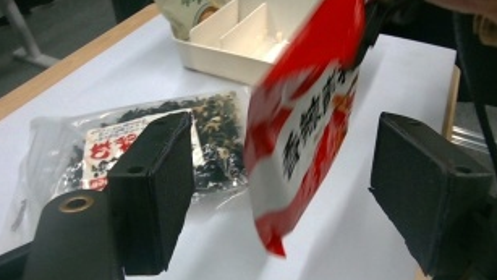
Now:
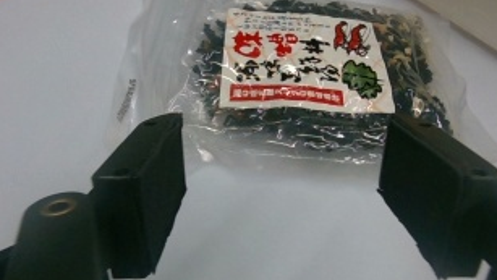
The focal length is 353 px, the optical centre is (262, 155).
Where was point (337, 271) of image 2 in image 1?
out of view
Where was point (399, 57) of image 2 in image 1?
[210, 125]
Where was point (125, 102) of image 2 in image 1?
[19, 217]
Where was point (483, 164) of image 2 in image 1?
on the gripper
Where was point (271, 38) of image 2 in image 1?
[117, 141]
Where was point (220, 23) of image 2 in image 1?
[82, 142]
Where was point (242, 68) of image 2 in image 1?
[97, 168]
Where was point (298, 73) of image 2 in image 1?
hidden
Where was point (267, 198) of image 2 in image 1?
hidden
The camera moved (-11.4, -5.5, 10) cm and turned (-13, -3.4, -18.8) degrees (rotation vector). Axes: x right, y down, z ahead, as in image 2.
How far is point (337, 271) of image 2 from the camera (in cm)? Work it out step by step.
Match in image 1: out of view, so can't triangulate
Depth by eye ≈ 21.1 cm
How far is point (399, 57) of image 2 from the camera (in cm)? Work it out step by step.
Match in image 1: (210, 125)
Lens distortion: small
Without the rotation = (210, 125) rotated by (13, 3.4, 18.8) degrees = (255, 30)
Parallax in x = 255 - 399 = -144 px
Pixels from centre = 255 - 262 = -7 px
Depth = (focal length × move right - pixels from centre × move ahead) / parallax = (353 × (-11.4) - (-7) × 10) / (-144) = (-4024.2 - (-70)) / (-144) = -3954.2 / (-144) = 27.5 cm
